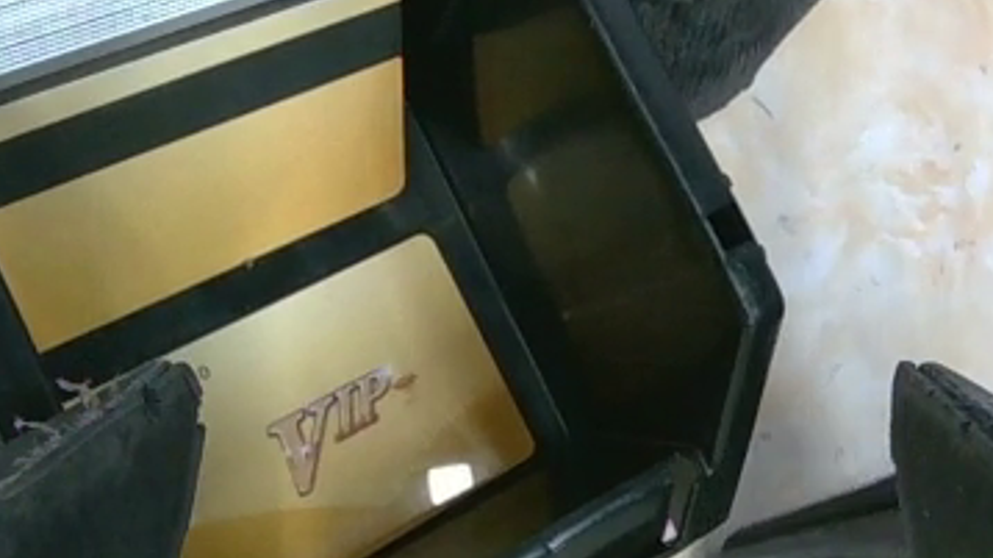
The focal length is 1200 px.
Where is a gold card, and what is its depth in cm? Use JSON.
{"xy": [361, 415], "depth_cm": 24.6}
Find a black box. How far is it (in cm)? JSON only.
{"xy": [567, 198], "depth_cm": 23.1}
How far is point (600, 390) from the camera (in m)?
0.25
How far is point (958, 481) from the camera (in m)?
0.13
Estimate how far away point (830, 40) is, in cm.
33.0
